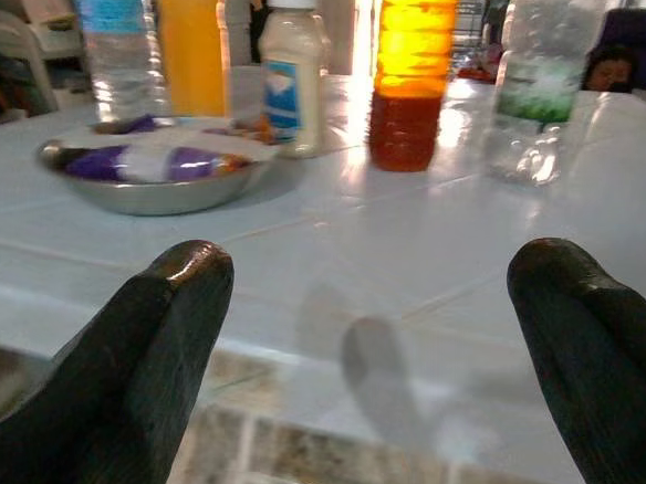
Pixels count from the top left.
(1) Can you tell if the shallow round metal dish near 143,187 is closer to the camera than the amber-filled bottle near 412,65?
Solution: yes
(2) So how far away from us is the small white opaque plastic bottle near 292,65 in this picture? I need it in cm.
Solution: 36.1 centimeters
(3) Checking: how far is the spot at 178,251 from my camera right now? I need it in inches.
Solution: 3.6 inches
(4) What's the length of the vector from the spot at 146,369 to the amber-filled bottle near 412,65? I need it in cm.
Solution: 32.9 centimeters
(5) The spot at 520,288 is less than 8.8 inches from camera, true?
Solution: yes
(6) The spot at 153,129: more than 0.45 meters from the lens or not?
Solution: no
